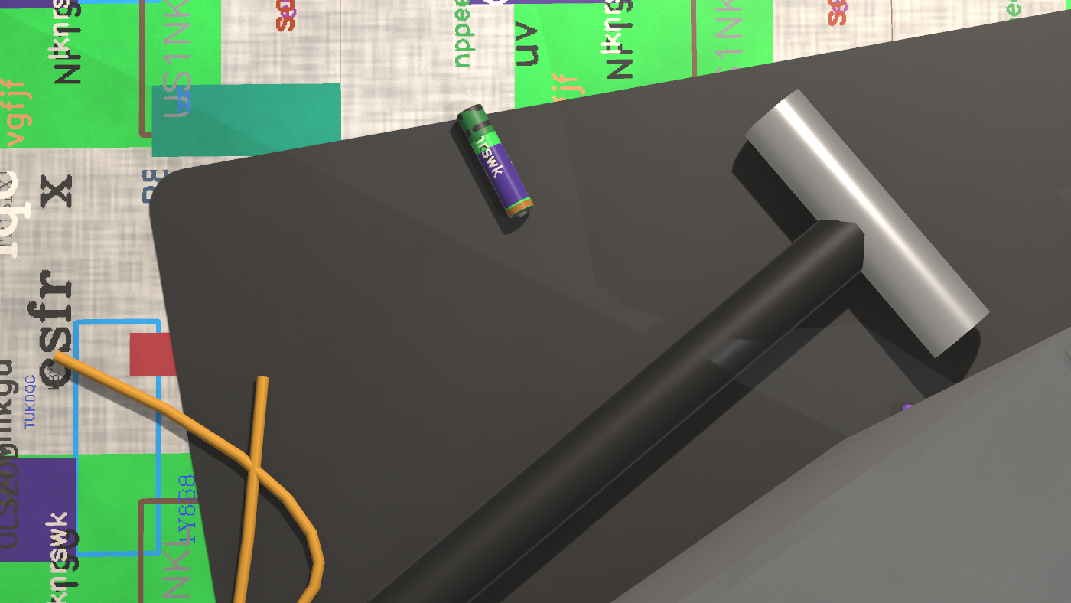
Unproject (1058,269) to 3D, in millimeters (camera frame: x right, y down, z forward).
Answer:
(198, -12, 1197)

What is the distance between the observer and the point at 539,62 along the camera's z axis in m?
1.205

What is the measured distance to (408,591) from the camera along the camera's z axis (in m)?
1.161

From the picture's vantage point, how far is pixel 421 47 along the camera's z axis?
1205mm

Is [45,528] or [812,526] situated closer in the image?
[812,526]

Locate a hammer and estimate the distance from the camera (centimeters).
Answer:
[714, 351], 116.8 centimeters

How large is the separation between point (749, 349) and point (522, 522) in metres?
0.106

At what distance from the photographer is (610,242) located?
1198 millimetres

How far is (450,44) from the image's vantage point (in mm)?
1205

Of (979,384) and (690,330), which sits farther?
(690,330)

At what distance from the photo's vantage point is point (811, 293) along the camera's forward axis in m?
1.172

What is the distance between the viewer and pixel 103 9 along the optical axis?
1.207 meters

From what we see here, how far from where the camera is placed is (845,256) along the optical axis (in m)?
1.173

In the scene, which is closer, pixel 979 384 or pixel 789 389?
pixel 979 384

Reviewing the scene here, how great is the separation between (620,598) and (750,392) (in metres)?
0.105

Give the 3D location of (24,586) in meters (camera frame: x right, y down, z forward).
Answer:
(-0.192, 0.107, 1.186)

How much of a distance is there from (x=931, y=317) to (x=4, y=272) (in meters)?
0.349

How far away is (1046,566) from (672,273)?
1.747 ft
